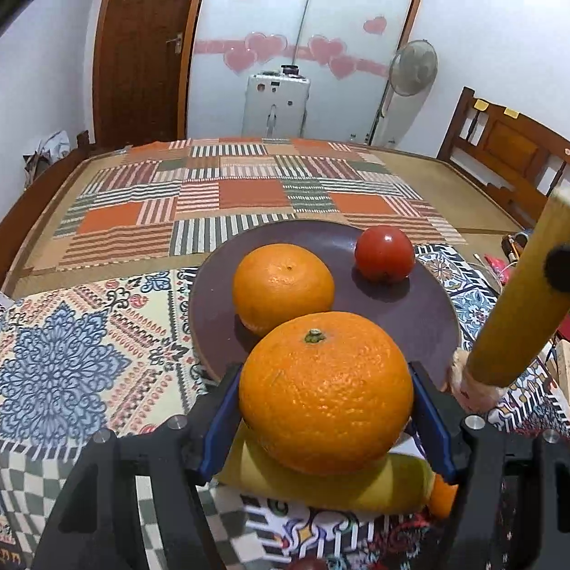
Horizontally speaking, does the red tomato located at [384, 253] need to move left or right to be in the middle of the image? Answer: left
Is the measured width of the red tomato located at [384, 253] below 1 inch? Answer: no
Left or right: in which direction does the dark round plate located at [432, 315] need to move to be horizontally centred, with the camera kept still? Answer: left
